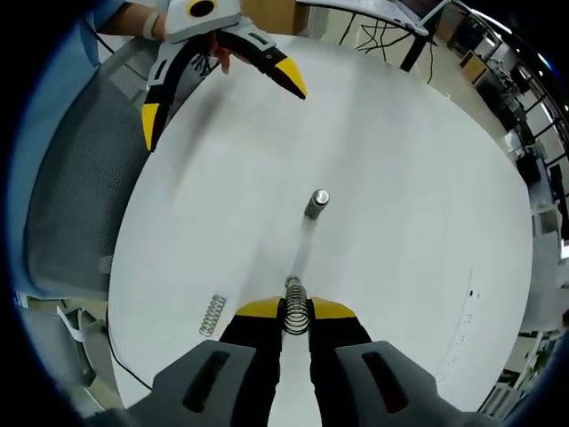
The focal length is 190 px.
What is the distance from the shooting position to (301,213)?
211 millimetres

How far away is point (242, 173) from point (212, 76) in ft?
0.776

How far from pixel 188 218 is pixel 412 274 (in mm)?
289

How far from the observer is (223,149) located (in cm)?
22.4

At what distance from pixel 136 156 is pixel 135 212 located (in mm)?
101

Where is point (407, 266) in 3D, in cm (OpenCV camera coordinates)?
(14.8, 6.3, 20.3)

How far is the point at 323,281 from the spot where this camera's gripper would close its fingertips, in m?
0.077

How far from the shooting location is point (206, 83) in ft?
0.838

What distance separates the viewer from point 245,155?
0.223m

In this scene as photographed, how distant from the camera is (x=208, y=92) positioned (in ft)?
0.818

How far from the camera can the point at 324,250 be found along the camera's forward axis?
20.3 cm

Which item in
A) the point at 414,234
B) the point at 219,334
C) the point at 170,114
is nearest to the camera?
the point at 219,334

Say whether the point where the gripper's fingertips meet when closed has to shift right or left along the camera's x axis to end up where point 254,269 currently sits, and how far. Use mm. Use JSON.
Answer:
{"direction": "left", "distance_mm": 44}

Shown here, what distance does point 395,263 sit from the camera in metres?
0.203

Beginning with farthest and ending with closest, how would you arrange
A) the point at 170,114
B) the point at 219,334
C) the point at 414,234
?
the point at 170,114
the point at 414,234
the point at 219,334

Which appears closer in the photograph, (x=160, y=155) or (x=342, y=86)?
(x=160, y=155)

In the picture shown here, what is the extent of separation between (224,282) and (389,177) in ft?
0.805

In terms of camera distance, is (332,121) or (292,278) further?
(332,121)

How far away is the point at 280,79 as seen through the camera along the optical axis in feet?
0.500

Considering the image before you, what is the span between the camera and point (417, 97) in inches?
11.08

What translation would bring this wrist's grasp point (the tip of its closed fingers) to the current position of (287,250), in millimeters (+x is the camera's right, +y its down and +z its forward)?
(-9, -26, 76)

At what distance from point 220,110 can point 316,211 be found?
0.703ft

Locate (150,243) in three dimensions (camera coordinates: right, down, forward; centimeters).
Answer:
(-18.3, 3.4, 19.2)

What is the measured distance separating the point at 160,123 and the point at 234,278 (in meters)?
0.181

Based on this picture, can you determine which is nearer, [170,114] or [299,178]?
[299,178]

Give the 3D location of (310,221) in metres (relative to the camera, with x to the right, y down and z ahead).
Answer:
(0.021, 0.004, 0.209)

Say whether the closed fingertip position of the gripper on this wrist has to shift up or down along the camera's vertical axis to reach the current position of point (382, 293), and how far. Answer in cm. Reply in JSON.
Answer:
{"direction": "down", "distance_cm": 2.9}
